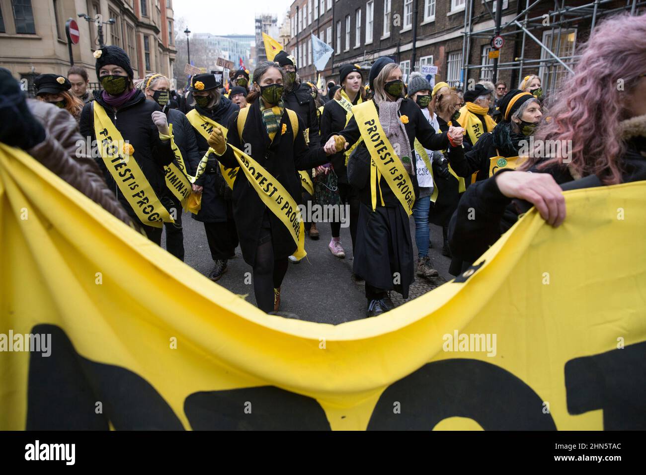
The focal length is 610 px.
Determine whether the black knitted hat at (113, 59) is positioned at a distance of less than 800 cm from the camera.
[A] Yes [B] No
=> [A] Yes
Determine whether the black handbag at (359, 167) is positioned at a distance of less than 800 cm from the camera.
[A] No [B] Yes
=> [B] Yes
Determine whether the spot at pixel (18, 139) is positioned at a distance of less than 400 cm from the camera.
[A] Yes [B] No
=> [A] Yes
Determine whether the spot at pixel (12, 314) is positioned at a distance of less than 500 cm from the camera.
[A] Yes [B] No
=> [A] Yes
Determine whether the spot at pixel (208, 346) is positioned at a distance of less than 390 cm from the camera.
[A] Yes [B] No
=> [A] Yes
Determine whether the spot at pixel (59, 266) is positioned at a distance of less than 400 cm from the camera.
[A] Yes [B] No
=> [A] Yes
